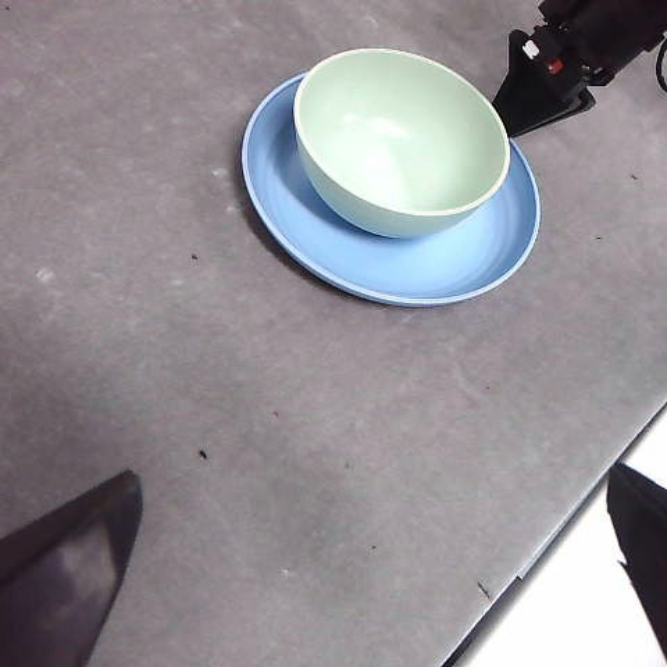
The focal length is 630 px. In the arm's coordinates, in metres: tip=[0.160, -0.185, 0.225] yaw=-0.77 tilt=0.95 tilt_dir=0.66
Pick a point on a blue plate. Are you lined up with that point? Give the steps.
Blue plate: pixel (452, 264)
Where the gripper would land if lowered vertically: (295, 639)
Error right in the image ≈ 0.088 m
Error up in the image ≈ 0.223 m
Image right, in the arm's axes = (cos(yaw), sin(yaw)) = (cos(-0.77), sin(-0.77)) = (0.718, -0.696)
Image up, in the arm's axes = (-sin(yaw), cos(yaw)) = (0.696, 0.718)
Move = error right * image right + error up * image up = 0.088 * (0.718, -0.696) + 0.223 * (0.696, 0.718) = (0.218, 0.099) m
Target = tip + move = (0.160, -0.185) + (0.218, 0.099) = (0.378, -0.086) m
Distance to move = sqrt(0.218^2 + 0.099^2) = 0.239 m
Lined up (within 0.02 m)? 0.239 >= 0.02, so no
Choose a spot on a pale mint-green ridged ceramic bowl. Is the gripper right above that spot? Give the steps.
Pale mint-green ridged ceramic bowl: pixel (402, 145)
Where the gripper would land if lowered vertically: (295, 639)
Error right in the image ≈ 0.054 m
Error up in the image ≈ 0.320 m
Image right, in the arm's axes = (cos(yaw), sin(yaw)) = (cos(-0.77), sin(-0.77)) = (0.718, -0.696)
Image up, in the arm's axes = (-sin(yaw), cos(yaw)) = (0.696, 0.718)
Move = error right * image right + error up * image up = 0.054 * (0.718, -0.696) + 0.320 * (0.696, 0.718) = (0.261, 0.192) m
Target = tip + move = (0.160, -0.185) + (0.261, 0.192) = (0.421, 0.007) m
Distance to move = sqrt(0.261^2 + 0.192^2) = 0.324 m
Lined up (within 0.02 m)? 0.324 >= 0.02, so no
